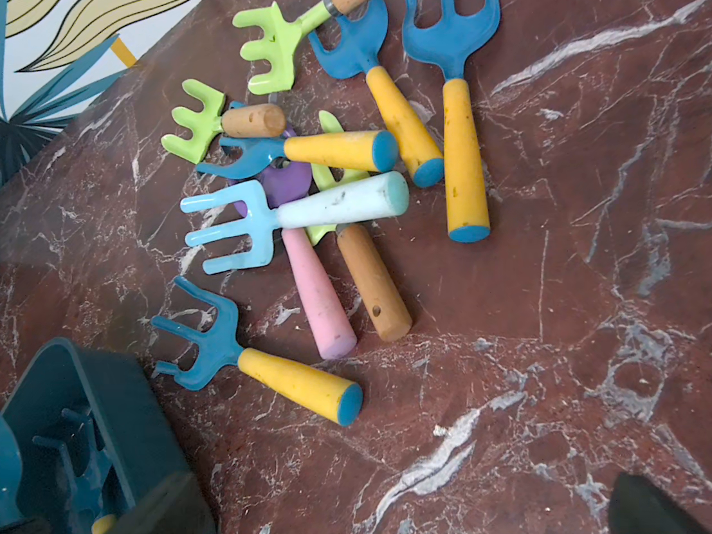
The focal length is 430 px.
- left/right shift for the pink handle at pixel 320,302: Left: 5.7 centimetres.
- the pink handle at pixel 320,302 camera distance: 29.6 centimetres.
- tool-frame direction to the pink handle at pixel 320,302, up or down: Down.
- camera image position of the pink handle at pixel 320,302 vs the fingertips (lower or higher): Higher.
